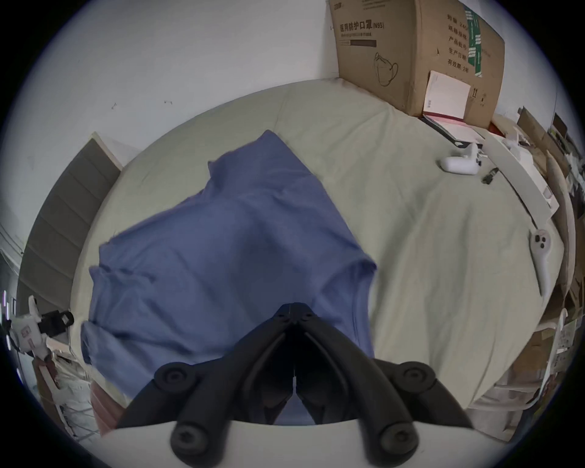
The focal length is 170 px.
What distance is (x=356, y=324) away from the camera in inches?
5.76

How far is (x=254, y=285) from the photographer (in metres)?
0.181

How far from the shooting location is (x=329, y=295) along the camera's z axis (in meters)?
0.163

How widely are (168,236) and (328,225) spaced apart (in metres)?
0.264

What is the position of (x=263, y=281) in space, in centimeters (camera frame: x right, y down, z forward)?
(-3.1, 5.1, 18.2)

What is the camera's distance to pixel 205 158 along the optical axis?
0.373 m

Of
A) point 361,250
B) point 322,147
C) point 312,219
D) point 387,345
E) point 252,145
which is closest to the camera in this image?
point 387,345

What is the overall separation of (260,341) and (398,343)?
0.149 m

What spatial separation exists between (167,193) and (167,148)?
0.395 m

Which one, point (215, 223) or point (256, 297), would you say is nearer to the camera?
point (256, 297)

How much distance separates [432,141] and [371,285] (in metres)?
0.367

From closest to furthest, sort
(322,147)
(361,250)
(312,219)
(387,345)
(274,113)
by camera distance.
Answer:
(387,345), (361,250), (312,219), (322,147), (274,113)

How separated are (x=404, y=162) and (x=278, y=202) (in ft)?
0.761

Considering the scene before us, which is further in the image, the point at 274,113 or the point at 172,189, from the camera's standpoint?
the point at 274,113

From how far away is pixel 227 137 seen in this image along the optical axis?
1.344 feet

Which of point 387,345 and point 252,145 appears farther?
point 252,145

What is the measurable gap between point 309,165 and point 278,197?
0.085 m

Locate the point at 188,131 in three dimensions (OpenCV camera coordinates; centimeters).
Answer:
(-44.4, -44.2, 57.0)

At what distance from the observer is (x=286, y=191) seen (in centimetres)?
24.6

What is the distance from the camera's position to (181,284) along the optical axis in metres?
0.208

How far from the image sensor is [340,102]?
41.4 cm

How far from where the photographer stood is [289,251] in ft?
0.657

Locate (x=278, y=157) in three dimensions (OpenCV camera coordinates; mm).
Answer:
(-26, -141, 295)
